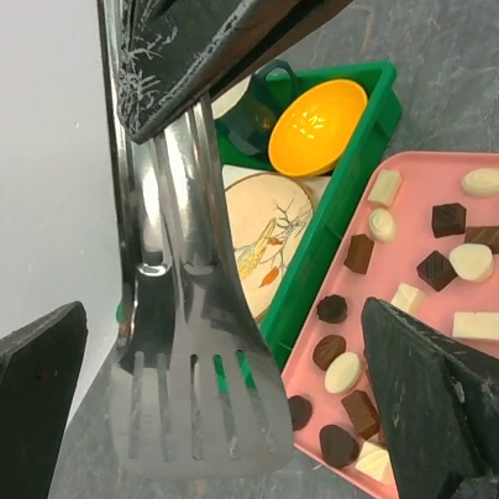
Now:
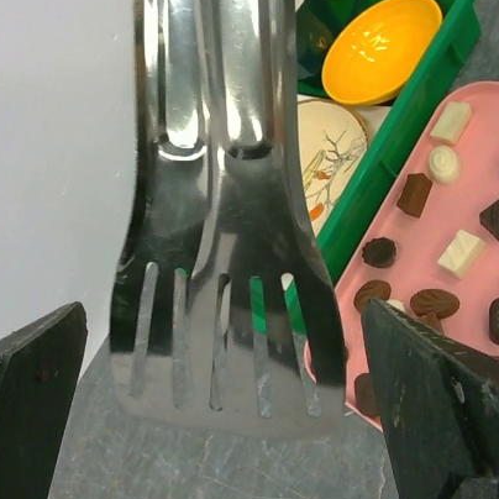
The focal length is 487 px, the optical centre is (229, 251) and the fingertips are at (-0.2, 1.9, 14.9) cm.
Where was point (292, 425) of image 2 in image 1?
[256, 462]
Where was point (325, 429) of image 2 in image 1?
[282, 461]
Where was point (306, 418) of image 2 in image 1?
[267, 455]
